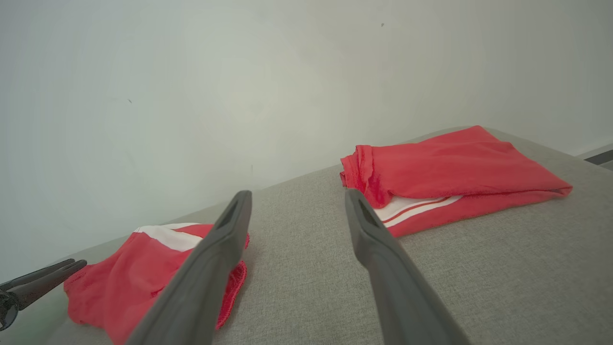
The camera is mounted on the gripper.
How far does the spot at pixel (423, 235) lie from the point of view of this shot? approximately 22.8 centimeters
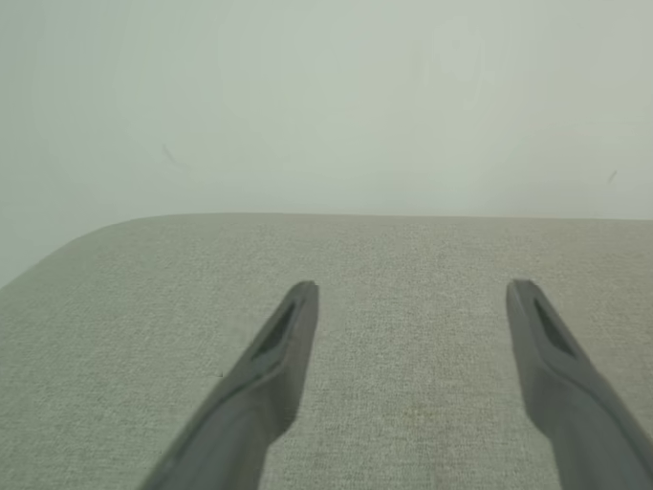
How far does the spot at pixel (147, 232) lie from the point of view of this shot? approximately 48.3 centimeters
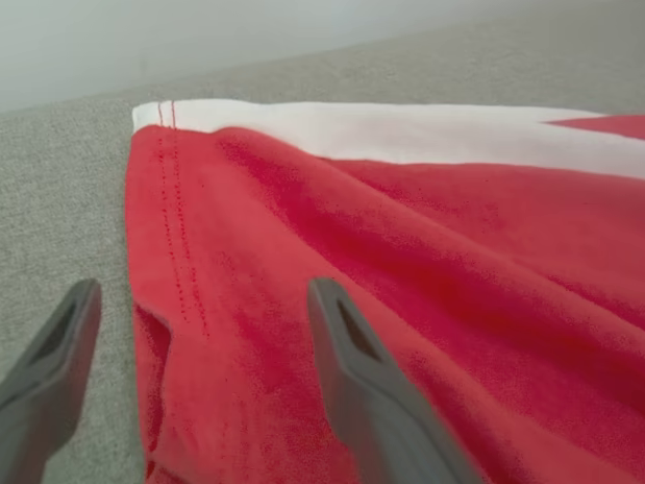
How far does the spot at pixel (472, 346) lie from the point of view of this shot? approximately 14.8 centimeters
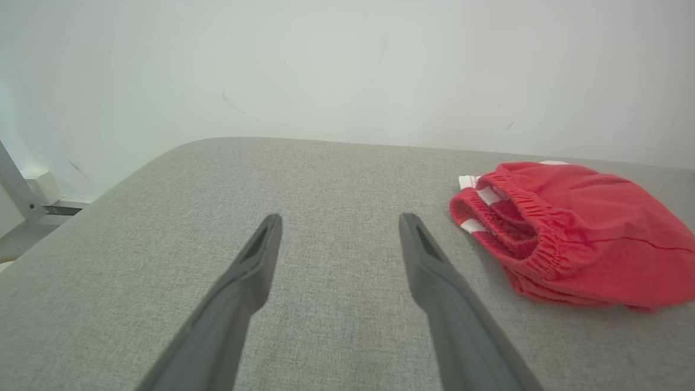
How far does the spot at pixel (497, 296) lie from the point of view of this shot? approximately 20.9 centimeters
